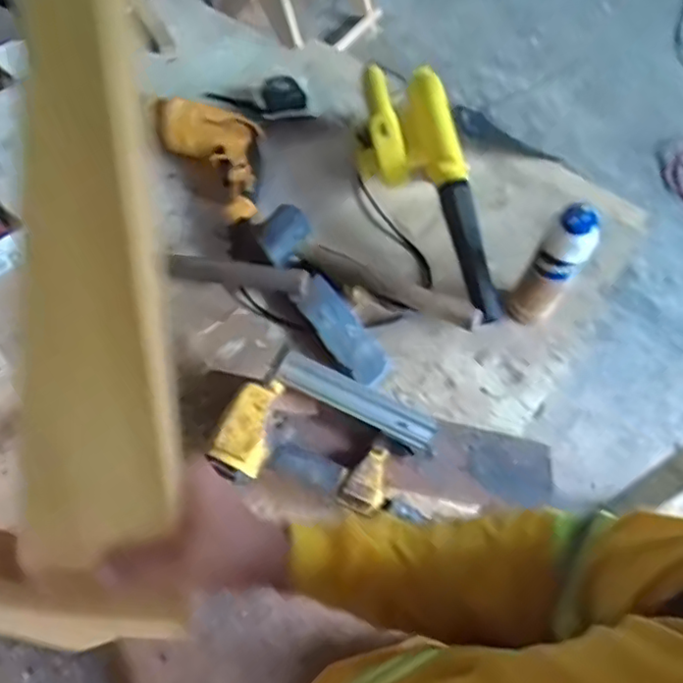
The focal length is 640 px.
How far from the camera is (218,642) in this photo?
0.659 metres

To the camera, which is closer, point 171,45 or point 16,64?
point 171,45

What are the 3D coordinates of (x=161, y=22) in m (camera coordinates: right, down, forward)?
(-0.319, -0.566, 1.130)

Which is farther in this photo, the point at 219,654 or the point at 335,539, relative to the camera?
the point at 219,654

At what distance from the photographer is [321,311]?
33.02 inches

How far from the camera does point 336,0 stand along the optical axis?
7.578ft

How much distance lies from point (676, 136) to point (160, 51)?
191.7 centimetres

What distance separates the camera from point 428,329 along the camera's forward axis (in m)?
0.882

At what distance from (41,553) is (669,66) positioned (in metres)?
2.696

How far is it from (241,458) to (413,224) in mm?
502

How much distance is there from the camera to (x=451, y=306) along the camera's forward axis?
0.827m

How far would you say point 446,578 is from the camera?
0.426 m

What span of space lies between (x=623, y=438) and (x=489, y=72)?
1.309 m

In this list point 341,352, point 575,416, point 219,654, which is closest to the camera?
point 219,654

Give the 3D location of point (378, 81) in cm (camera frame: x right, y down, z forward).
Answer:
(5.1, -36.2, 88.8)

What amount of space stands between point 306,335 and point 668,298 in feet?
4.848

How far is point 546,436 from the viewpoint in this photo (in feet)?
5.330

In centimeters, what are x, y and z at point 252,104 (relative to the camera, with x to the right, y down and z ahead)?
(-14.8, -39.6, 106.6)

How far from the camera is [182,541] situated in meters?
0.383

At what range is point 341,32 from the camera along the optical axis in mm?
2379

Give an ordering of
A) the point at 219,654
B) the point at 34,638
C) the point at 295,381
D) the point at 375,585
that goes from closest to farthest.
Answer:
the point at 375,585
the point at 34,638
the point at 219,654
the point at 295,381

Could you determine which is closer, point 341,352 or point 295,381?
point 295,381

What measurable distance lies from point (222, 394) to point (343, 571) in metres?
0.396
